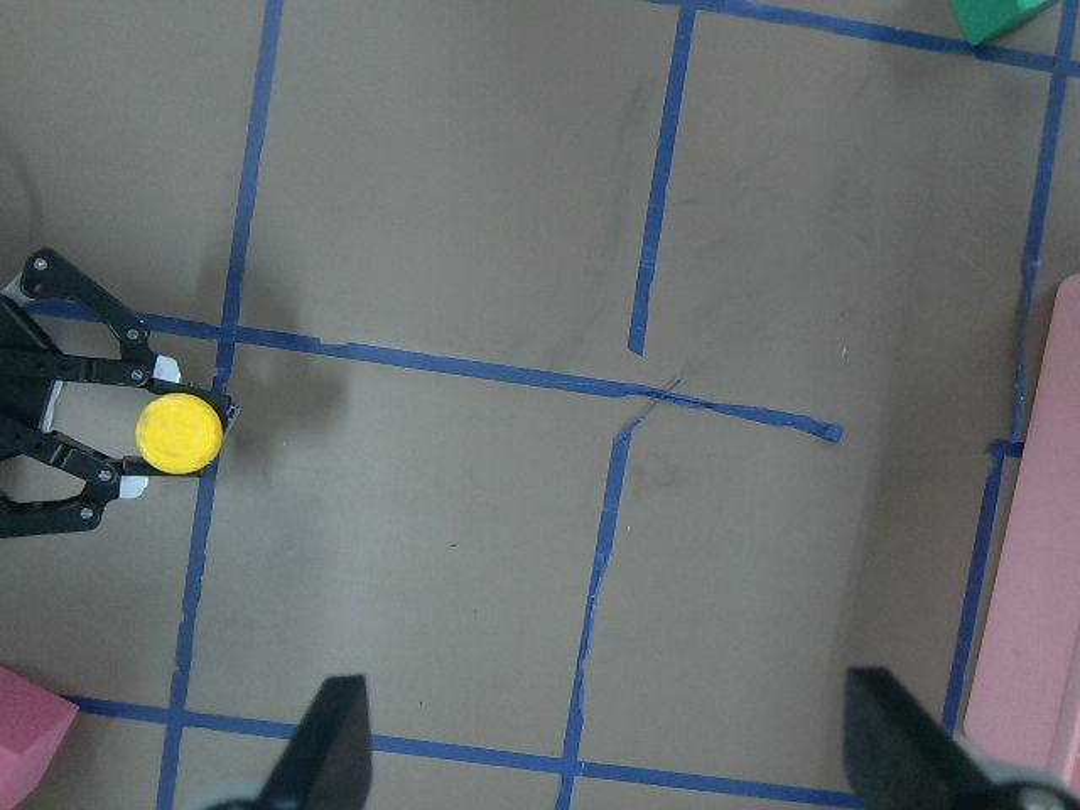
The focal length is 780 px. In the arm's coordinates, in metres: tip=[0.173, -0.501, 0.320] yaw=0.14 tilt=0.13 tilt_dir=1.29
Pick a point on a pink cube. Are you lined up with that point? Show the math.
Pink cube: pixel (36, 718)
Spot straight below the gripper: (541, 508)
Error right in the image: about -0.292 m
Error up in the image: about -0.111 m
Image right, in the arm's axes = (cos(yaw), sin(yaw)) = (cos(0.14), sin(0.14)) = (0.990, 0.140)
Image up, in the arm's axes = (-sin(yaw), cos(yaw)) = (-0.140, 0.990)
Move = error right * image right + error up * image up = -0.292 * (0.990, 0.140) + (-0.111) * (-0.140, 0.990) = (-0.274, -0.151) m
Target = tip + move = (0.173, -0.501) + (-0.274, -0.151) = (-0.101, -0.652) m
Length of the move = sqrt((-0.274)^2 + (-0.151)^2) = 0.313 m
Lined up (within 0.02 m)? 0.313 >= 0.02, so no
